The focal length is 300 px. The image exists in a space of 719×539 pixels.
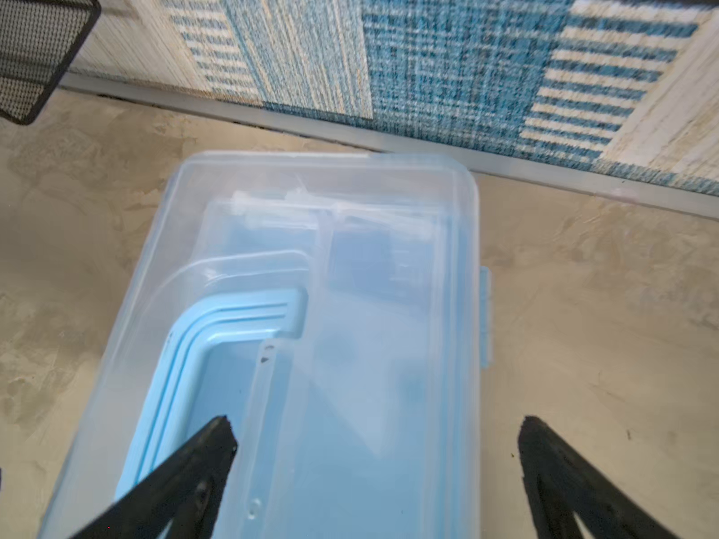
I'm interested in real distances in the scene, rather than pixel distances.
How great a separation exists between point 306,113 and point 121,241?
218mm

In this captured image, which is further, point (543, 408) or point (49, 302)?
point (49, 302)

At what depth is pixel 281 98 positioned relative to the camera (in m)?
0.331

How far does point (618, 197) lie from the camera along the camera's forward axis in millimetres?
241

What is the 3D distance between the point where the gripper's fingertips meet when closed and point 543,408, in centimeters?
15.9

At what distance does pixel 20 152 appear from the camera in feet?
1.204

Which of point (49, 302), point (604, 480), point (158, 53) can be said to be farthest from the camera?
point (158, 53)

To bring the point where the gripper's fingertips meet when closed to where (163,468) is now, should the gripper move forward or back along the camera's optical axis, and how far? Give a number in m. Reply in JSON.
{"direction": "back", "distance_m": 0.019}

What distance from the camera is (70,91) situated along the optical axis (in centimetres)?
39.0

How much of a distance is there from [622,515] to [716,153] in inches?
11.72

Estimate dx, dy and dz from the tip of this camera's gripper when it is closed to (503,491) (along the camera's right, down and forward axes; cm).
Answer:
(8.5, 8.0, 9.1)

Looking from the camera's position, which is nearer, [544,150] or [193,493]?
[193,493]

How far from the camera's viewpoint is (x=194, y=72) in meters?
0.345

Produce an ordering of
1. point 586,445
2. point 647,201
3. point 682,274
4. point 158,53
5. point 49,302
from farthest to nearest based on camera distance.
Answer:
point 158,53 > point 49,302 > point 647,201 > point 682,274 > point 586,445

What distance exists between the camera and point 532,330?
0.212 m

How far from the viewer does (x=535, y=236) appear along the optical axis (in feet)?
0.764

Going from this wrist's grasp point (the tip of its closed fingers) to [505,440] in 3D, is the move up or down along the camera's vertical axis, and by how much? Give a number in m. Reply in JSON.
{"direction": "down", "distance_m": 0.055}

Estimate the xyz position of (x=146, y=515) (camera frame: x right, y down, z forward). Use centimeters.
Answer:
(-4.3, 4.6, 6.4)

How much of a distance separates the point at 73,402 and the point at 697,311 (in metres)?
0.469

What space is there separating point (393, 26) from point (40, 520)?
0.422 meters

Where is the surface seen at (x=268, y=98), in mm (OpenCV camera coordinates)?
(-98, -176, 337)

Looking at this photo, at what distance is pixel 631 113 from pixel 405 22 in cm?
18.0

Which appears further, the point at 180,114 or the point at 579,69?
the point at 180,114

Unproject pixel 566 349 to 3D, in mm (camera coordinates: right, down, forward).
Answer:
(144, 52, 204)

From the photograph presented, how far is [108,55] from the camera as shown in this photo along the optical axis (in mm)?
374

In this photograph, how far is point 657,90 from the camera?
0.641ft

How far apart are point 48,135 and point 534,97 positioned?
0.515 metres
